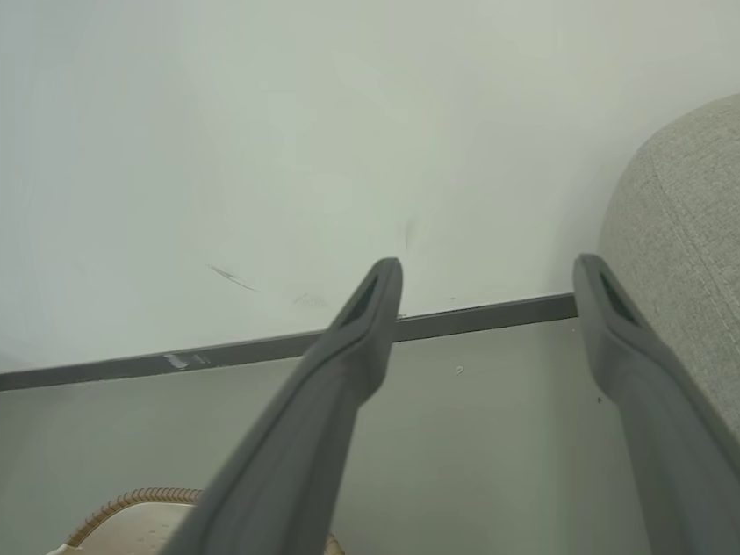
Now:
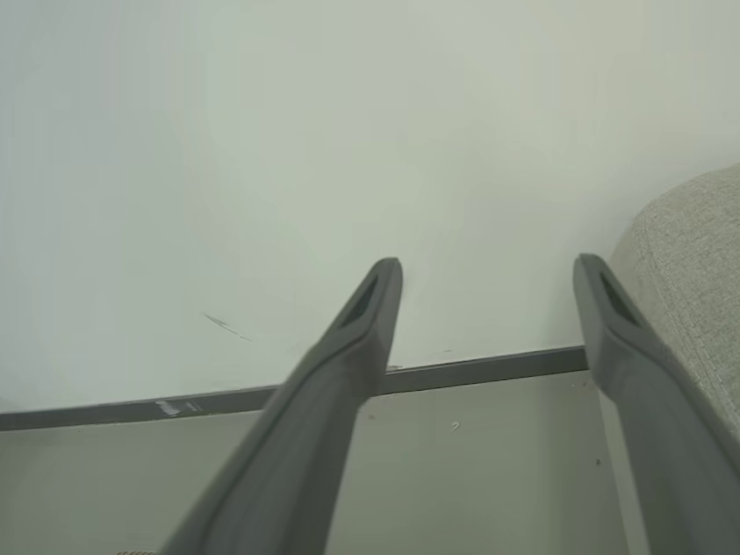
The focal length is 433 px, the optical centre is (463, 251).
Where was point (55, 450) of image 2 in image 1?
[67, 405]
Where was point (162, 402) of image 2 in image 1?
[171, 356]
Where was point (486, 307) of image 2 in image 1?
[490, 254]
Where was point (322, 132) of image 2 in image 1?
[324, 70]
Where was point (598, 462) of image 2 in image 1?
[599, 400]
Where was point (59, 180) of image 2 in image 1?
[57, 128]
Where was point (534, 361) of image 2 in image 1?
[536, 308]
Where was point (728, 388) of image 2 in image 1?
[736, 287]
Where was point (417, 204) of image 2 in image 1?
[421, 146]
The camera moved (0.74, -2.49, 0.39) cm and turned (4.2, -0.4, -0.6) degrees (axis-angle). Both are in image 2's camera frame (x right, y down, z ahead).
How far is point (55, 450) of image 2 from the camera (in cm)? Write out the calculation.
Match in image 1: (67, 405)
Lens distortion: too large to triangulate
Estimated depth ≈ 67.7 cm
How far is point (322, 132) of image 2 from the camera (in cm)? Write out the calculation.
Match in image 1: (324, 70)
Lens distortion: small
Corrected for the turn = (324, 70) rotated by (-4.2, 0.4, 0.6) degrees = (333, 105)
Parallax in y = 105 - 132 = -27 px
Pixels from centre = 105 - 251 = -146 px
Depth = (focal length * move down - pixels from centre * move ahead) / parallax = (433 * (-2.49) - (-146) * 0.39) / (-27) = (-1078.17 - (-56.94)) / (-27) = -1021.23 / (-27) = 37.8 cm
